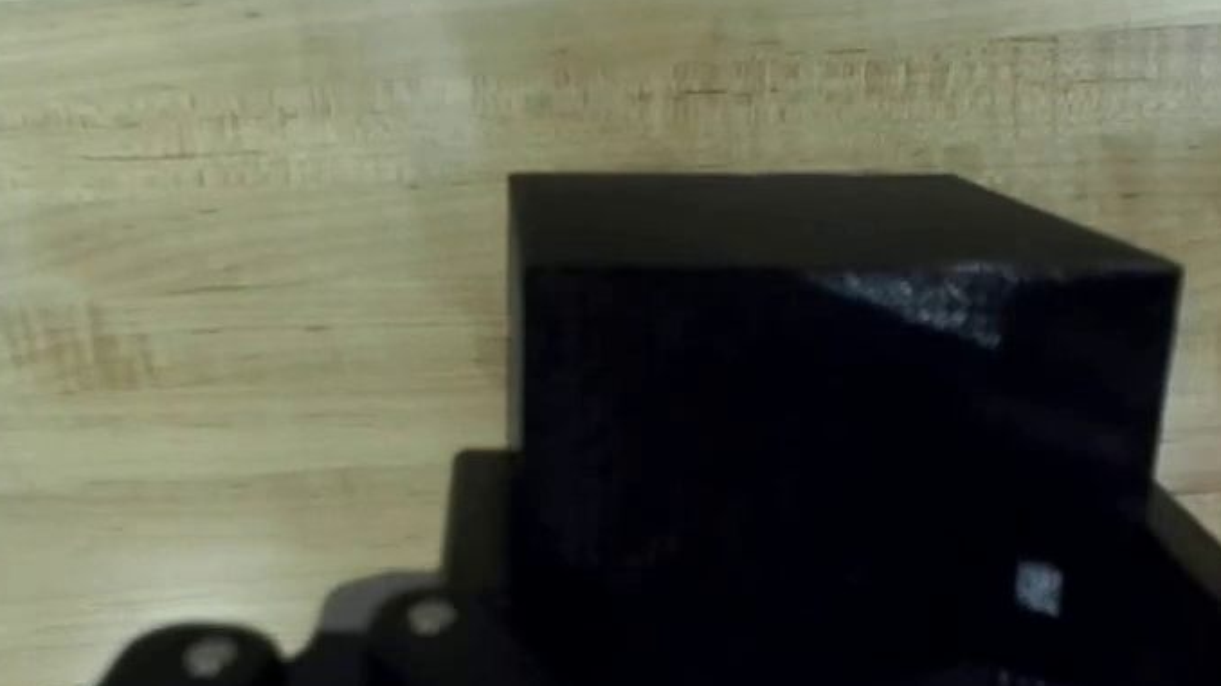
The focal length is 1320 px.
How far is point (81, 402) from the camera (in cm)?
36.8
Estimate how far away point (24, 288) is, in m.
0.36
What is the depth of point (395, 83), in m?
0.34
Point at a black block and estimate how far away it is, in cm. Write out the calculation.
Pixel: (847, 357)
Edge pixels: (514, 492), (1106, 499)
Apparent size = √((1106 − 514)² + (499 − 492)²) = 592 px
Physical size ≈ 6.2 cm
Distance = focal length × physical size ÷ apparent size = 1320 × 6.2 ÷ 592 = 13.8 cm
